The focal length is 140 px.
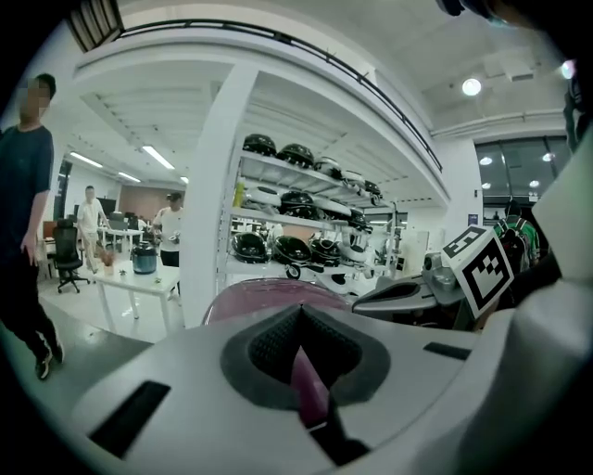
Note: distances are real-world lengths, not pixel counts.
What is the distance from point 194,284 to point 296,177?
1.187 m

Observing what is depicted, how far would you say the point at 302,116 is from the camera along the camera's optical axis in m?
1.565

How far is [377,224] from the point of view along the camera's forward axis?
584.6 cm

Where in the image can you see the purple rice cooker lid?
[263,300]

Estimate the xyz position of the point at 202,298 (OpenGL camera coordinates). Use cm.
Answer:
(-61.4, -40.8, -75.2)

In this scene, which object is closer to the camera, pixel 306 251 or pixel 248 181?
pixel 306 251

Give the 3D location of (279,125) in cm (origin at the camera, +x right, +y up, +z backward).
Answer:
(-28.5, 166.9, -181.2)

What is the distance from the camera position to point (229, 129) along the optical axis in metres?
0.719

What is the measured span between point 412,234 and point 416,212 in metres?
0.830

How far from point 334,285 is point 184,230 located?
1.478 meters

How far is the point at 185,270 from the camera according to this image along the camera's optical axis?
0.700 meters

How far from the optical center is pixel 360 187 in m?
1.337

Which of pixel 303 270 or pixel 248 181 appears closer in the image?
pixel 303 270

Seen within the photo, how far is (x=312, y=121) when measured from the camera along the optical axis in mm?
1650

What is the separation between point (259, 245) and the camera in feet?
3.913

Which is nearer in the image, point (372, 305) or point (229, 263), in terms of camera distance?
point (372, 305)

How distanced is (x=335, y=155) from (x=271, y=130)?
1.169 metres

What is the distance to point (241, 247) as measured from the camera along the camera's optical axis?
1.096 m
